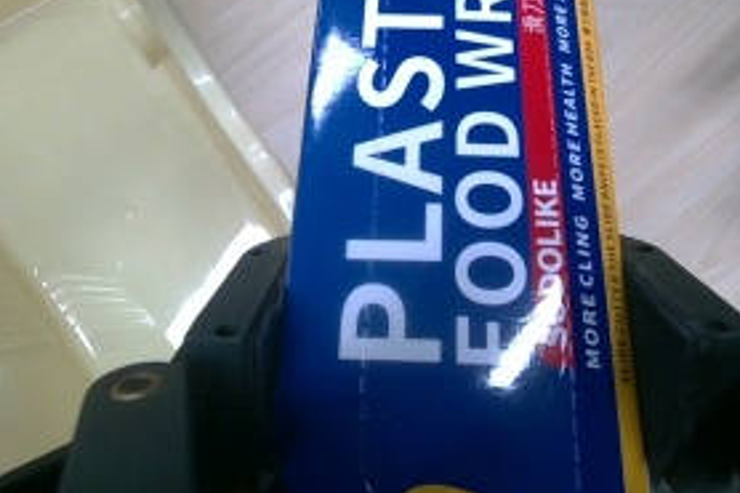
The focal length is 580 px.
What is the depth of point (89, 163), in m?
0.347
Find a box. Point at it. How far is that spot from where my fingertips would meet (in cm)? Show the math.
Where the fingertips would meet: at (441, 278), depth ~ 11.4 cm
Box: at (459, 443), depth ~ 7.9 cm
Forward = object depth - fingertip depth = 7.9 - 11.4 = -3.5 cm
Right of the fingertips ~ 0.0 cm
Down from the fingertips ~ 2.0 cm
Total distance = sqrt(forward**2 + right**2 + down**2) = sqrt((-3.5)**2 + 0.0**2 + 2.0**2) = 4.0 cm
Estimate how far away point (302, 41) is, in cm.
37.3
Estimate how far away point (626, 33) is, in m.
0.400
